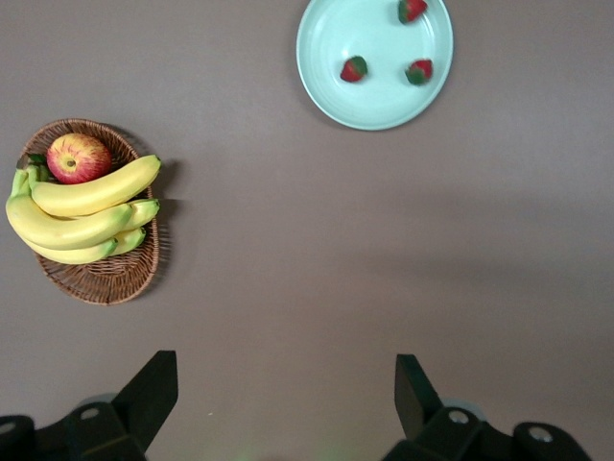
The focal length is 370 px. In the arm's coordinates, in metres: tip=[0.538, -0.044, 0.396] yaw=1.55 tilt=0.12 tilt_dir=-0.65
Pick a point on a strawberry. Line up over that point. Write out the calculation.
Strawberry: pixel (355, 69)
Spot straight below the gripper: (322, 227)
Error right in the picture ≈ 0.047 m
Error up in the picture ≈ 0.211 m
Picture right, in the arm's axes = (cos(yaw), sin(yaw)) = (cos(1.55), sin(1.55)) = (0.021, 1.000)
Picture up, in the arm's axes = (-sin(yaw), cos(yaw)) = (-1.000, 0.021)
Move = error right * picture right + error up * picture up = 0.047 * (0.021, 1.000) + 0.211 * (-1.000, 0.021) = (-0.210, 0.051) m
Goal = tip + move = (0.538, -0.044) + (-0.210, 0.051) = (0.328, 0.007) m
Distance to move = sqrt((-0.210)^2 + 0.051^2) = 0.216 m
Already lined up (within 0.02 m)? 0.216 >= 0.02, so no
